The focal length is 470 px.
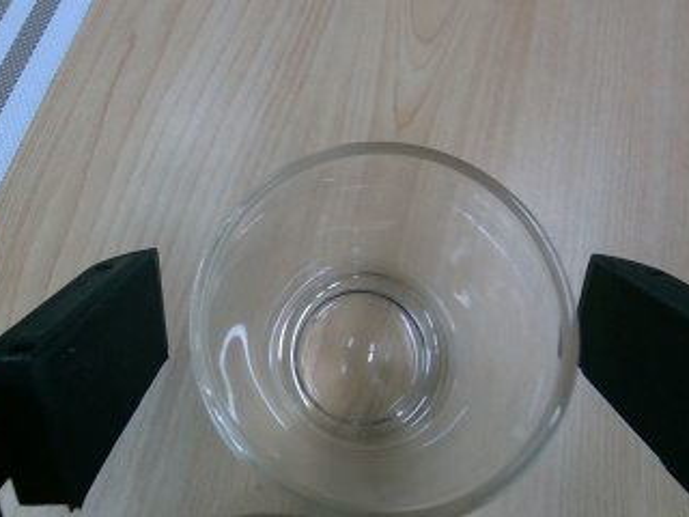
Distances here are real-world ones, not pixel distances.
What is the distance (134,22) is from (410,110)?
0.134 metres

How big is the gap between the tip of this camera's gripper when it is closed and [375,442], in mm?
63

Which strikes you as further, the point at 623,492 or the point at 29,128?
the point at 29,128

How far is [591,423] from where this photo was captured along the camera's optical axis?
0.165 m

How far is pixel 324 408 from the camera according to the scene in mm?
161

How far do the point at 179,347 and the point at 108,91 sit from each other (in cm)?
11.9

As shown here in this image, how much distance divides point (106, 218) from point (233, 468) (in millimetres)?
108

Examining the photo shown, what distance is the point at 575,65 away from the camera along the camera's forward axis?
0.209 metres

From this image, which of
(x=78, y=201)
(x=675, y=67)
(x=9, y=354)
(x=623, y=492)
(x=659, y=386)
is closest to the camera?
(x=9, y=354)

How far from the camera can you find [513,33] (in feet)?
0.700

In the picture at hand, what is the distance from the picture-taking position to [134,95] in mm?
200

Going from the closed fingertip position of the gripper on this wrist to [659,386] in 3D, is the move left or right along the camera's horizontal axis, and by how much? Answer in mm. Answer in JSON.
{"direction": "right", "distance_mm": 48}

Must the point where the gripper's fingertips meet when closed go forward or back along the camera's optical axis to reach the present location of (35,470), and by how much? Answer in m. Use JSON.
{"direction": "back", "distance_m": 0.049}

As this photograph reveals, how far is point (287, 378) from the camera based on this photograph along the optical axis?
15.9 cm

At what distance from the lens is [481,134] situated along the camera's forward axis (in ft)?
0.649

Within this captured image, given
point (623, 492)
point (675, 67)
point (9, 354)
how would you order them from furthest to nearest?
1. point (675, 67)
2. point (623, 492)
3. point (9, 354)

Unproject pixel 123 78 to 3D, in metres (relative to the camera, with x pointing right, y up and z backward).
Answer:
(-0.098, 0.080, -0.203)

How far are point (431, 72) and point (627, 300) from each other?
0.150 metres

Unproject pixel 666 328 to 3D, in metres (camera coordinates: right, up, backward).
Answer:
(0.052, -0.011, -0.077)

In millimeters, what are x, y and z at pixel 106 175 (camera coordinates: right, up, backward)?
(-99, 34, -189)

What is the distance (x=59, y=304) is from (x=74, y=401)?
0.052 ft

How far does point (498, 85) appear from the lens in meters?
0.205

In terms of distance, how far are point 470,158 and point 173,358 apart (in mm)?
140

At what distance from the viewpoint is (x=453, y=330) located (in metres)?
0.157

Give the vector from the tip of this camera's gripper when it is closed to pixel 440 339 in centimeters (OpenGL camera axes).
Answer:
(2.8, -2.0, -4.8)

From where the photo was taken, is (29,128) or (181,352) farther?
(29,128)

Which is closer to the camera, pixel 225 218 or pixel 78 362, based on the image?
pixel 78 362
